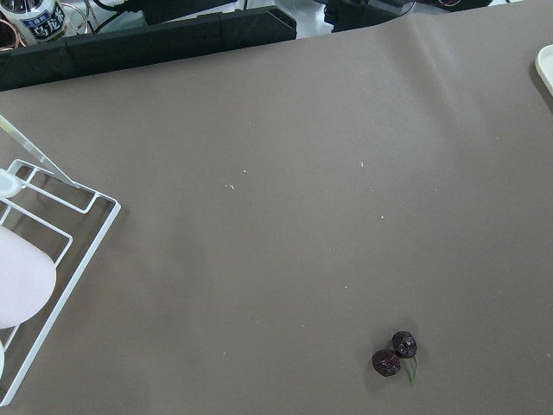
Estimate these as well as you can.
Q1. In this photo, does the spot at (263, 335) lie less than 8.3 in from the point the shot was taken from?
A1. No

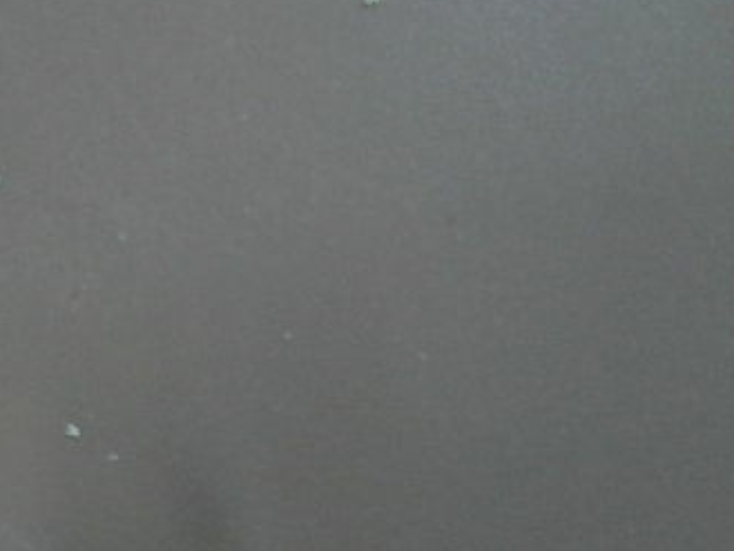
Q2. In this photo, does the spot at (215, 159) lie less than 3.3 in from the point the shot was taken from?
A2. No

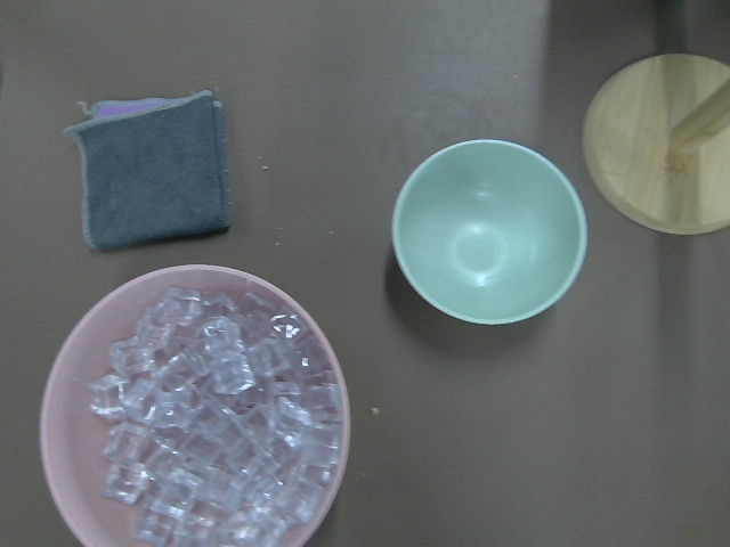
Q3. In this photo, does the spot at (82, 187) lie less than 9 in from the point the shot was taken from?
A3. No

